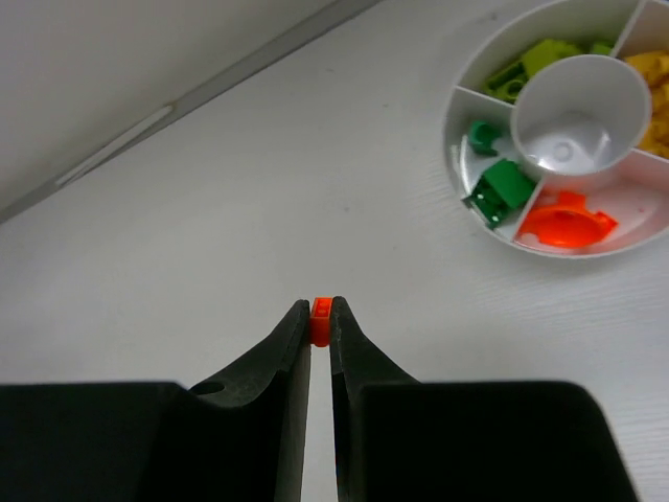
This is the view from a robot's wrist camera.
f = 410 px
Depth estimate for the spot at <389, 97>, please.

375 millimetres

Which is the far one, the spot at <112, 198> or the spot at <215, 27>?

the spot at <112, 198>

Quick sanity check: the spot at <145, 150> more than 1000 millimetres out from the camera?

no

In terms of depth, which comes first from the camera: the spot at <461, 20> or the spot at <636, 293>?

the spot at <636, 293>

What's the 3D distance the spot at <461, 20> to the spot at <636, 293>?

259 millimetres

Tell me the distance from the camera to the spot at <431, 229>.

361 millimetres

Distance of the spot at <112, 198> relative to the spot at <431, 229>?

412 millimetres

